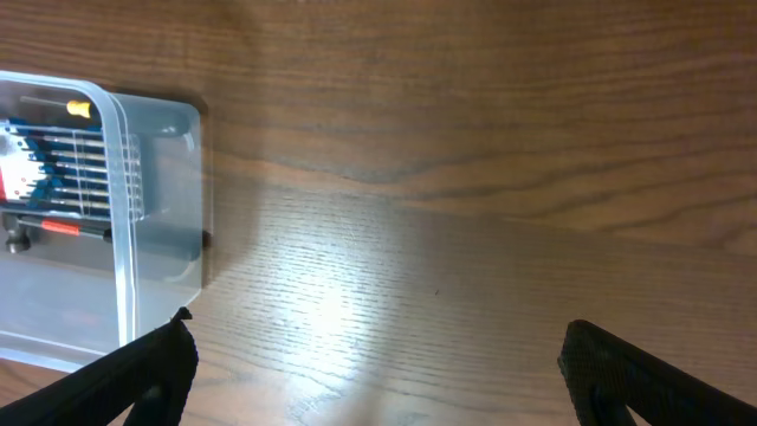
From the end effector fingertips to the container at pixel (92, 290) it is 374mm.
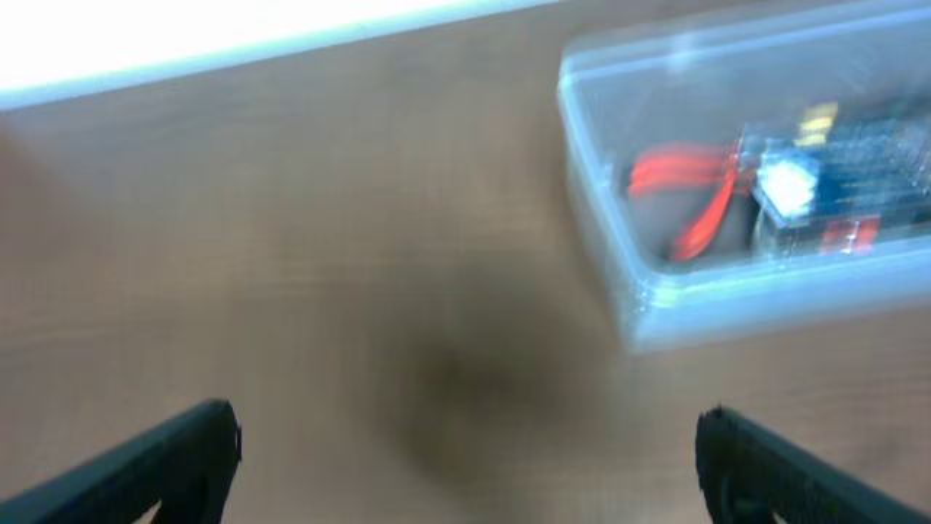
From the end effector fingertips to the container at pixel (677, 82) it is 326mm.
